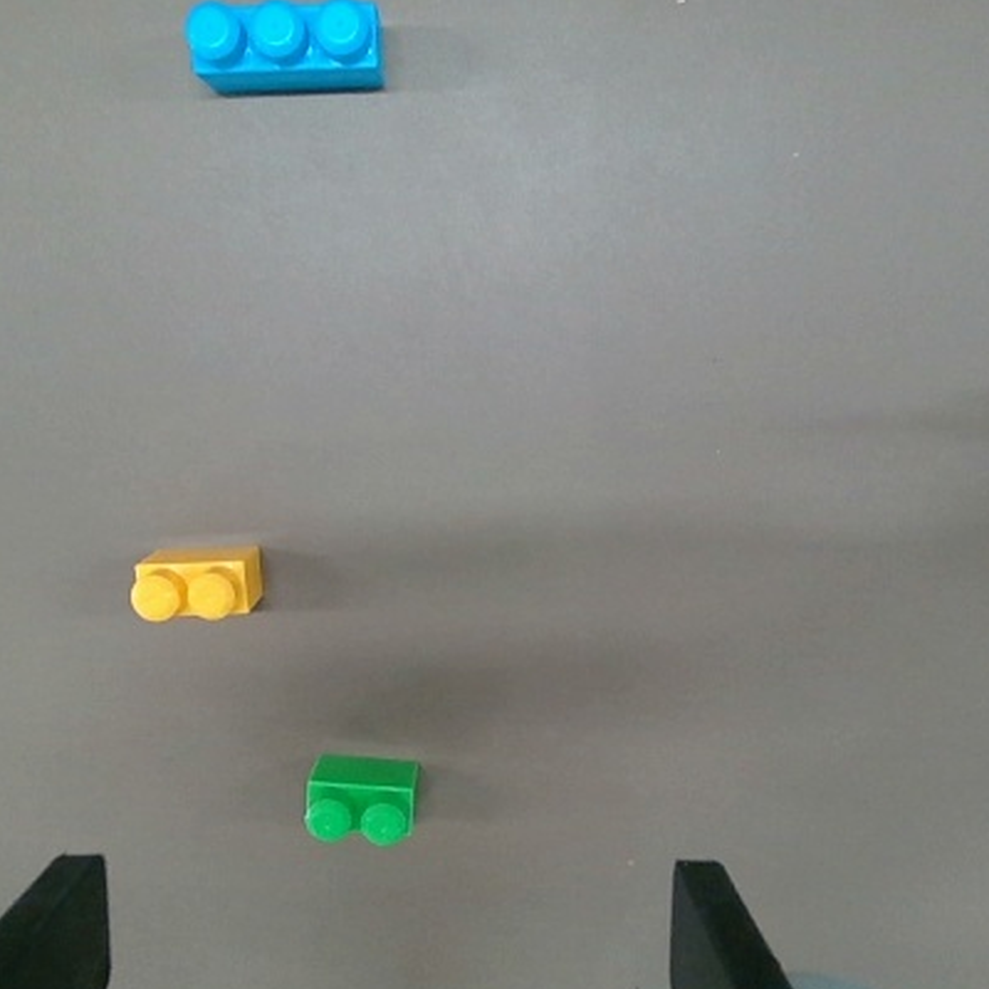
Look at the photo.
Of the blue three-stud brick located at (280,45) and the whole yellow block located at (208,584), the object farther from the gripper's fingertips is the blue three-stud brick.
Horizontally in the image, the whole yellow block located at (208,584) is, relative to the green brick located at (362,794), to the left.
The vertical direction in the picture that takes the green brick located at (362,794) to the whole yellow block located at (208,584) is up.
